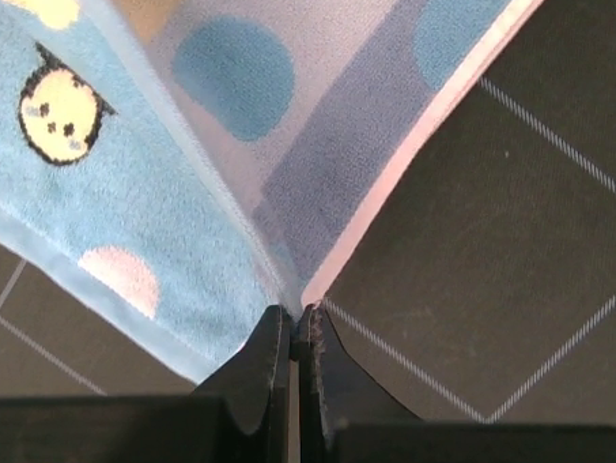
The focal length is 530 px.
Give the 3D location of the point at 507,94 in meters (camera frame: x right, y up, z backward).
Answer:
(0.076, 0.052, -0.204)

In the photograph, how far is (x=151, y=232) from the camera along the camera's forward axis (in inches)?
9.16

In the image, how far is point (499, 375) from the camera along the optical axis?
229 millimetres

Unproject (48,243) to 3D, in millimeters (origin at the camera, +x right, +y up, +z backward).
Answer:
(-119, -5, -241)

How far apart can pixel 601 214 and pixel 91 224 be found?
8.39 inches

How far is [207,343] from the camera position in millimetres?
240

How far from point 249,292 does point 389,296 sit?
6.1 centimetres

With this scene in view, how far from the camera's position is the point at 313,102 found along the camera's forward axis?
202 mm

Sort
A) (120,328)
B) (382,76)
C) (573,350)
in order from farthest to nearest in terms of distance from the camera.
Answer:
(120,328)
(573,350)
(382,76)

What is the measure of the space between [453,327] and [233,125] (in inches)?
4.88

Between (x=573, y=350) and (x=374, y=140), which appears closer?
(x=374, y=140)

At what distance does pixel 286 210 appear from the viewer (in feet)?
0.661

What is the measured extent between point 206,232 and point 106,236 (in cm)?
4.7

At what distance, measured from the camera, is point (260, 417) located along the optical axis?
7.2 centimetres

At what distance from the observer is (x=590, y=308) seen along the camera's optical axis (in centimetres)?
21.7

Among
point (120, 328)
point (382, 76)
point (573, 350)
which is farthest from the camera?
point (120, 328)

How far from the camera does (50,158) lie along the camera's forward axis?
232mm

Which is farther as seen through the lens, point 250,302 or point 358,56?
point 250,302

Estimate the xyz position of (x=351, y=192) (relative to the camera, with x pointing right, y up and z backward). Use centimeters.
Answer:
(1.6, 1.4, -20.0)

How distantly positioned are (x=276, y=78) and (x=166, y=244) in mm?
86

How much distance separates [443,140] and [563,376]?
11.3cm

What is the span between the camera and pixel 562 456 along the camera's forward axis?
3.2 cm
